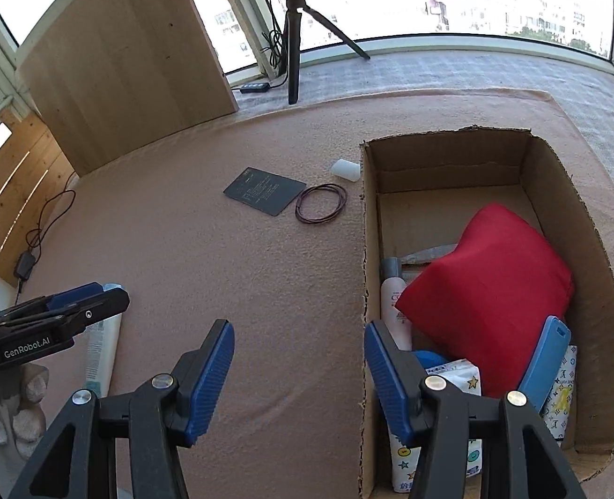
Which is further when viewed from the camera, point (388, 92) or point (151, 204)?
point (151, 204)

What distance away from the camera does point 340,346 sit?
208 millimetres

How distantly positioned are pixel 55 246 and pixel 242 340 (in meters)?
0.565

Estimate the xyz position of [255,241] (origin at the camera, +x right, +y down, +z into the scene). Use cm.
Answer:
(-5.1, -0.8, 28.7)

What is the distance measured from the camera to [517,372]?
0.120 meters

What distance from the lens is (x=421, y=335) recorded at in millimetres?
175

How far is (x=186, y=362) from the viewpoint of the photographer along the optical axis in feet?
0.278

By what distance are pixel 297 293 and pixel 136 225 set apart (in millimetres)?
287

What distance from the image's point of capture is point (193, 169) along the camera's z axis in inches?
15.75

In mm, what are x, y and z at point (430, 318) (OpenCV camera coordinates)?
(71, 40, 153)

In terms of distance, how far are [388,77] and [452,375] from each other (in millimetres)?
444

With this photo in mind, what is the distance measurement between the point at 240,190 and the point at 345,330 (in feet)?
0.690

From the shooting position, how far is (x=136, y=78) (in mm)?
416

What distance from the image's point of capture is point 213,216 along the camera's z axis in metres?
0.327

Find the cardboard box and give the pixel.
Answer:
[596, 253]

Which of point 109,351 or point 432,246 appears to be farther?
point 109,351

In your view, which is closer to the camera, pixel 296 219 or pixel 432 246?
pixel 432 246

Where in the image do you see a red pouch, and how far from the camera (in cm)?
[493, 287], 14.4 cm

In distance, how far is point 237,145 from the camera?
39.6 cm
